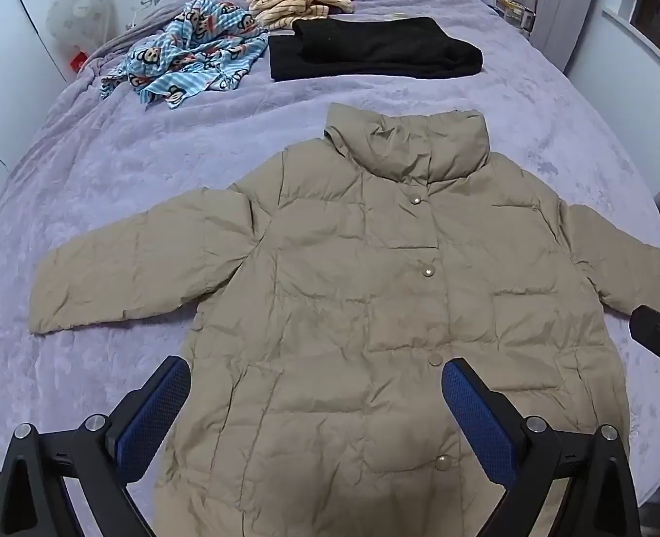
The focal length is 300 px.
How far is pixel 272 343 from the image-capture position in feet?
0.96

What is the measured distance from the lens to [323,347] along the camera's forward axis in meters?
0.29

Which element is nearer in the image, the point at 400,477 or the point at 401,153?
the point at 400,477

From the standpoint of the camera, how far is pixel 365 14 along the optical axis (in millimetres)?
691

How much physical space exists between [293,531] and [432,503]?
4.93 inches

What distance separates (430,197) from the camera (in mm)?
386

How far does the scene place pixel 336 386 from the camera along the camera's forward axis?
0.26 m

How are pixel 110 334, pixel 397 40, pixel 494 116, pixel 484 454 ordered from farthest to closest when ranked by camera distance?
1. pixel 397 40
2. pixel 494 116
3. pixel 110 334
4. pixel 484 454

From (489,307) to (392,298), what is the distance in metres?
0.11

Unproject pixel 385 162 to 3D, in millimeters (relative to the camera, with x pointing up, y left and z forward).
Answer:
(140, -75, 382)

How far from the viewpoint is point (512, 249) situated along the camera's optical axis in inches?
13.33

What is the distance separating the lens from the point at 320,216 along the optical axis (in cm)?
36.2

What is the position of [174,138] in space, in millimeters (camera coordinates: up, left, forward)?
(236, 277, 461)

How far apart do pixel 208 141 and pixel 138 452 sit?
0.50 m

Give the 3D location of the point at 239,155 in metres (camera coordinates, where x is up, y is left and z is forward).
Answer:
(0.176, 0.139, 0.437)

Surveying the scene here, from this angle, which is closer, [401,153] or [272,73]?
[401,153]

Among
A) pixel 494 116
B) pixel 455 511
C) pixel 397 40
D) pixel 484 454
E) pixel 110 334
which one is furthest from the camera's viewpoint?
pixel 397 40

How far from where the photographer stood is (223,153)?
0.44m

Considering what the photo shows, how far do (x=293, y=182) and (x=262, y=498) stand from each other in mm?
359

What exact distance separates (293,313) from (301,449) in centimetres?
13.4

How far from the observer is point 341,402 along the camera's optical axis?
0.25 m

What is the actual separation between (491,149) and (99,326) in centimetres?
65.5
